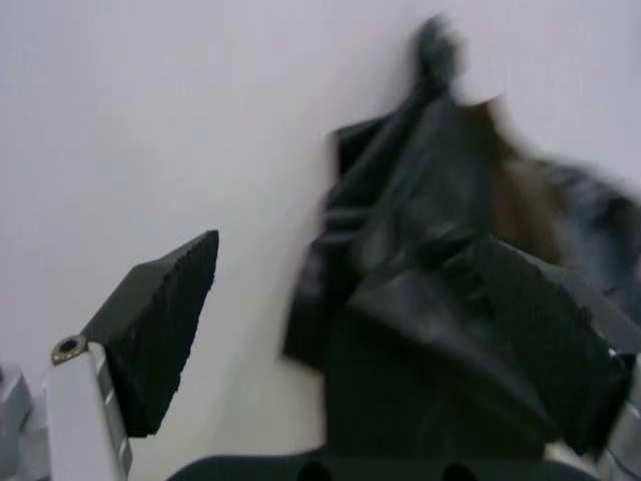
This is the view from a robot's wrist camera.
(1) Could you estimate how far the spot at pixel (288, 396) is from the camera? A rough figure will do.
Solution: 0.55 metres
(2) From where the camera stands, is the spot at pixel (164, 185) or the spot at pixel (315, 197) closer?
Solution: the spot at pixel (164, 185)
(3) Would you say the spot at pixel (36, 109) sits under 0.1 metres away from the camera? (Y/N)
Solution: N
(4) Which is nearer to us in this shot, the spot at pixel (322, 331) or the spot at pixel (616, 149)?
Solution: the spot at pixel (322, 331)
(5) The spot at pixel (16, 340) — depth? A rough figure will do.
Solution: 0.38 metres
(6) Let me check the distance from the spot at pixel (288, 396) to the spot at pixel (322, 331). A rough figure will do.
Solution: 0.14 metres
